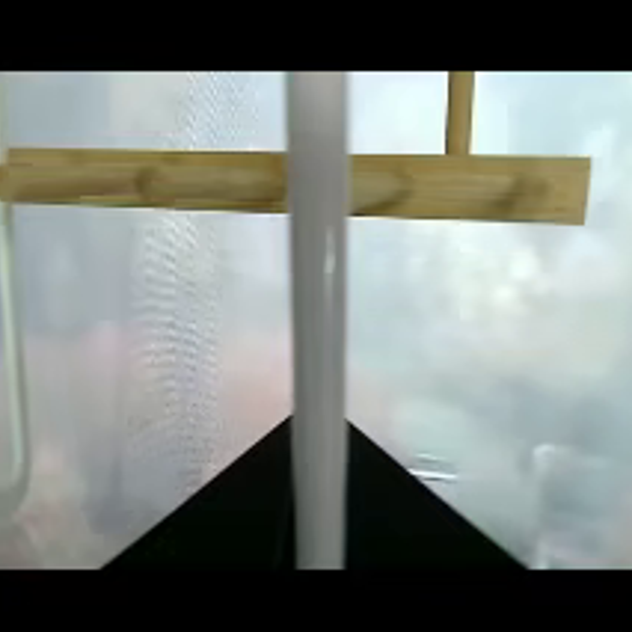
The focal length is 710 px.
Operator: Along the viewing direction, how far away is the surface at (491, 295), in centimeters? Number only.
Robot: 25.0
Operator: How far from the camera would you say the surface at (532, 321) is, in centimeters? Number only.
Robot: 24.7
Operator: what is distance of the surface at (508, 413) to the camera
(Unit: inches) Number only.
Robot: 10.0
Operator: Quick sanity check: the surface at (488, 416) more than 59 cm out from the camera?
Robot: Nope.
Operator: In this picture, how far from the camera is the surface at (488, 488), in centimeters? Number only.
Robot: 26.1
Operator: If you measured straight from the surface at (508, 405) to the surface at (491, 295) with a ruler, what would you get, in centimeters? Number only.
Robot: 4.0
